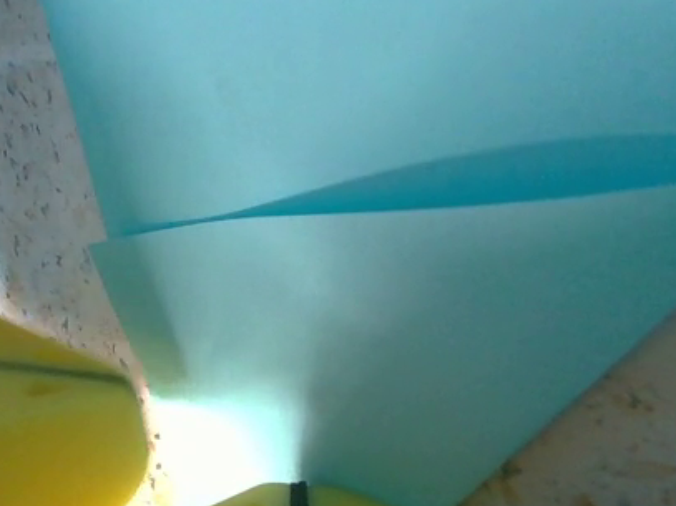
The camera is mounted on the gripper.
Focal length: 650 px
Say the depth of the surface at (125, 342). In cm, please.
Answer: The depth is 11.3 centimeters.
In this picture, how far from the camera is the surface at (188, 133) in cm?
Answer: I'd estimate 8.9 centimeters.
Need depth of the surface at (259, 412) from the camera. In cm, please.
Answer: That's 9.6 centimeters.
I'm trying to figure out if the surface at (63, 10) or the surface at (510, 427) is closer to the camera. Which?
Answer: Should be the surface at (510, 427).
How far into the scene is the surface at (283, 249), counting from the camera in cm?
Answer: About 8.5 centimeters.
